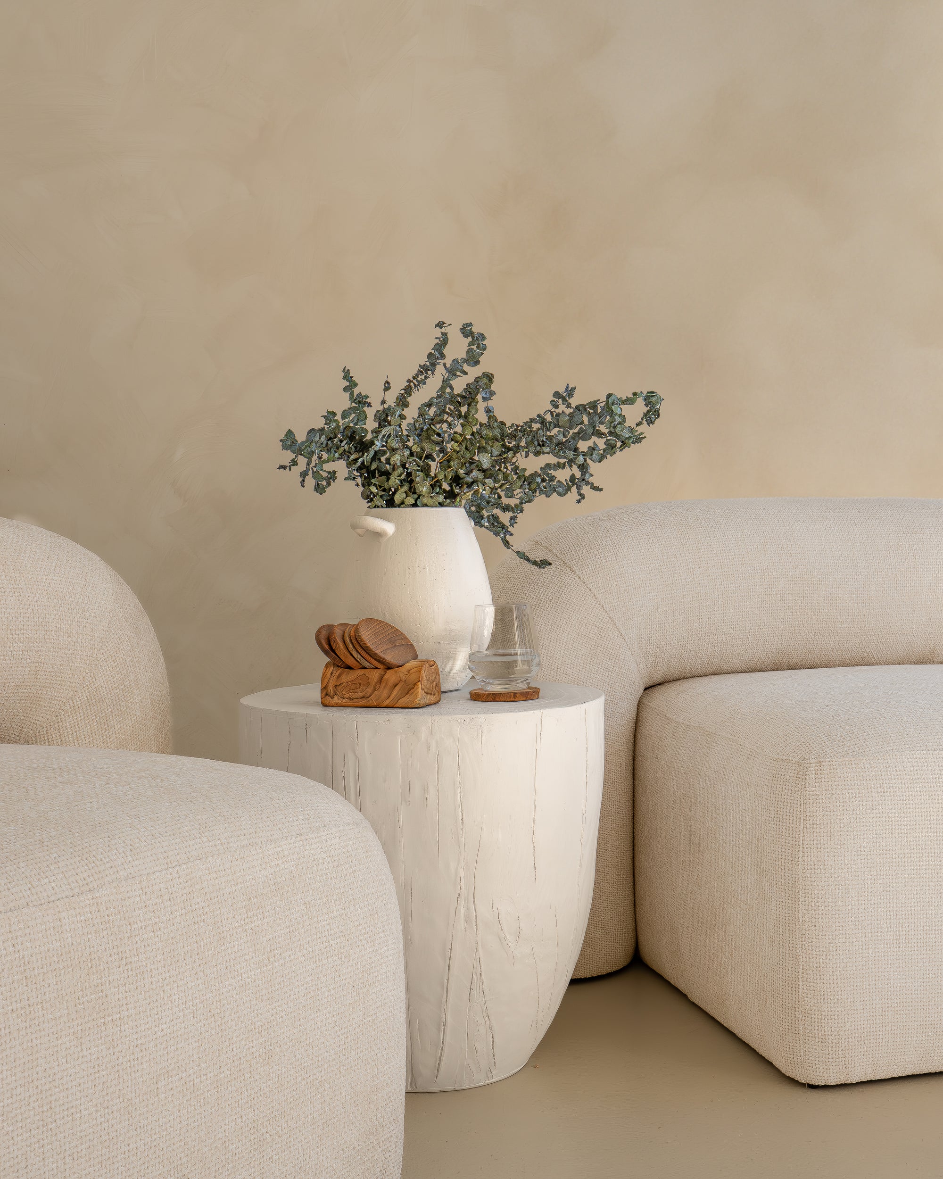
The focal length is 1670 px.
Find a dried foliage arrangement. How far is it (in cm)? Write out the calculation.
Position in the image: (466, 444)
Opposite edges: (282, 444), (642, 437)
Apparent size = √((642 - 282)² + (444 - 437)²) = 360 px
Actual size ≈ 53.1 cm
Distance from the camera = focal length · actual size / apparent size = 1670 · 53.1 / 360 = 246.3 cm
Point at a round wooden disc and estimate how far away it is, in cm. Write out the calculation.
Position in the image: (505, 694)
Opposite edges: (468, 694), (539, 694)
Apparent size = 539 - 468 = 71 px
Actual size ≈ 9.7 cm
Distance from the camera = focal length · actual size / apparent size = 1670 · 9.7 / 71 = 228.2 cm
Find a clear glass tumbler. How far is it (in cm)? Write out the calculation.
Position in the image: (503, 647)
Opposite edges: (501, 606), (506, 691)
Apparent size = √((506 - 501)² + (691 - 606)²) = 85 px
Actual size ≈ 11.8 cm
Distance from the camera = focal length · actual size / apparent size = 1670 · 11.8 / 85 = 231.8 cm
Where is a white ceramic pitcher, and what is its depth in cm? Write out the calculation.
Position in the image: (423, 579)
Opposite edges: (395, 508), (466, 683)
Apparent size = √((466 - 395)² + (683 - 508)²) = 189 px
Actual size ≈ 27.1 cm
Distance from the camera = focal length · actual size / apparent size = 1670 · 27.1 / 189 = 239.5 cm
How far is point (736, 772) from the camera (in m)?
2.356
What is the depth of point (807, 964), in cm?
222.2
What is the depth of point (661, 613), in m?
2.738
